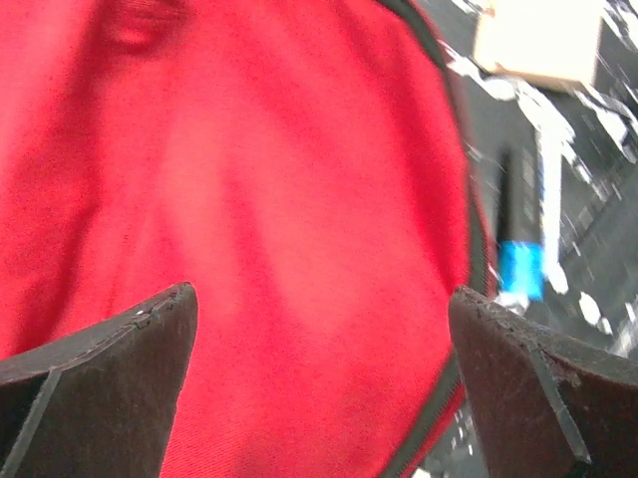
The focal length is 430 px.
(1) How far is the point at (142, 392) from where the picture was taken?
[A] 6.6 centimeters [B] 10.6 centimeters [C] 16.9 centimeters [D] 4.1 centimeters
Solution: B
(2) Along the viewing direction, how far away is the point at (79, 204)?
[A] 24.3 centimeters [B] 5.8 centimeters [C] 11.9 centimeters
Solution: A
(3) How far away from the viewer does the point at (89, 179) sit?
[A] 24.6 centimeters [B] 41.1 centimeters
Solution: A
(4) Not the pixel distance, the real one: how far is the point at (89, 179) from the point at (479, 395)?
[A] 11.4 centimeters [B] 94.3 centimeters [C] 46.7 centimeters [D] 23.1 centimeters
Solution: D
